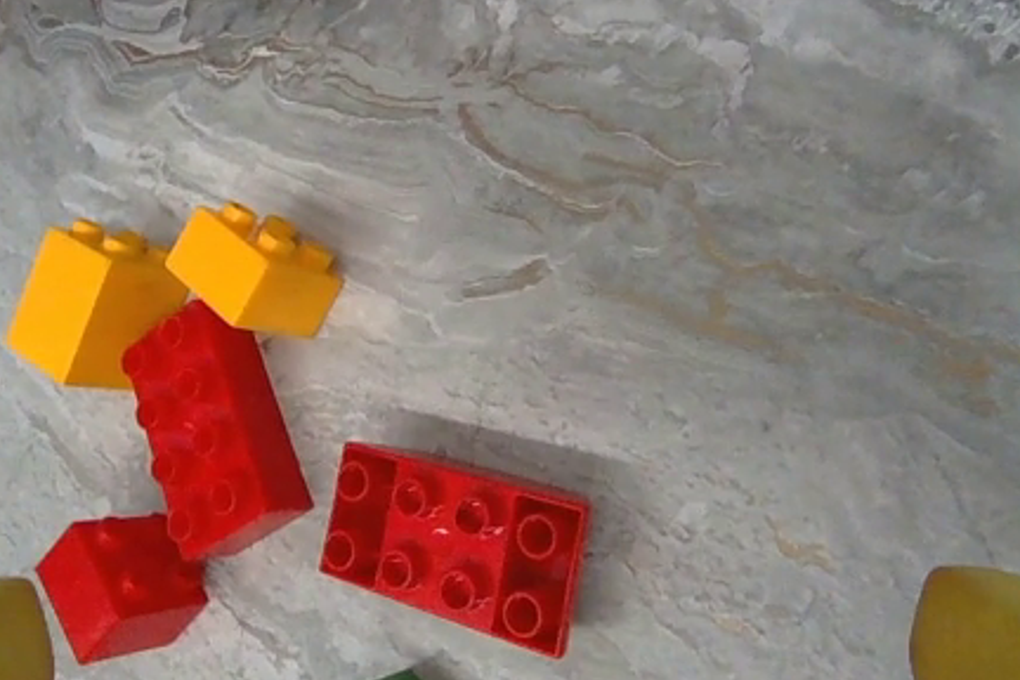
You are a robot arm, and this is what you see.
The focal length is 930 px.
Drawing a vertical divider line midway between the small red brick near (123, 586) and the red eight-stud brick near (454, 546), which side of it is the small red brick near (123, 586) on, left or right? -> left
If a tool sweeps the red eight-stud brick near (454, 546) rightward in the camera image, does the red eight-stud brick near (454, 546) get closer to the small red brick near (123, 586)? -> no
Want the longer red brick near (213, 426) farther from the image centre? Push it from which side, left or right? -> right
